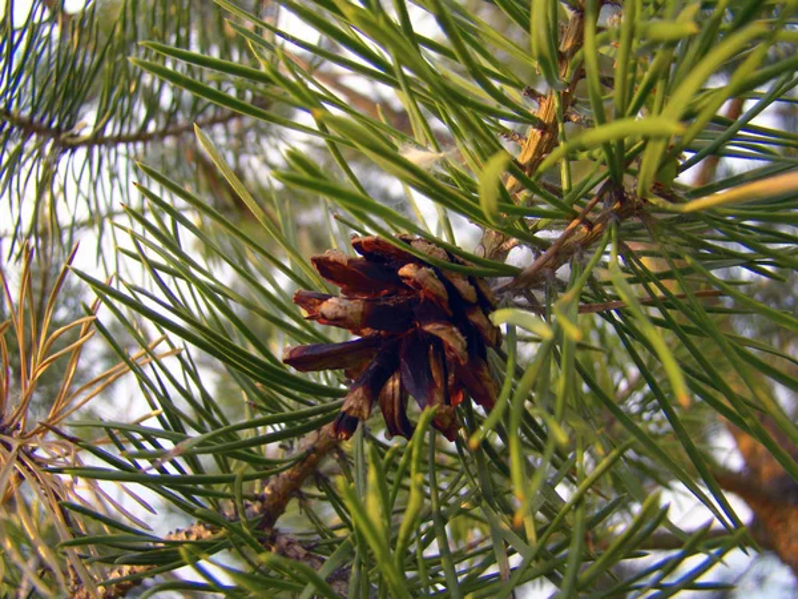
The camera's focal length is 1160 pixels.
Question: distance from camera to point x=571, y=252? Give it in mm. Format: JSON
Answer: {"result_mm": 216}

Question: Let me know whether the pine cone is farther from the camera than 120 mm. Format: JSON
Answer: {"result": true}

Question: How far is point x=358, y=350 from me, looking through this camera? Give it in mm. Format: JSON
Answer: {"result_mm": 223}

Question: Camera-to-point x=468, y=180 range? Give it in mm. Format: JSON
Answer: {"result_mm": 217}

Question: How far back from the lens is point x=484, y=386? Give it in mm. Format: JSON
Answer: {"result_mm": 213}

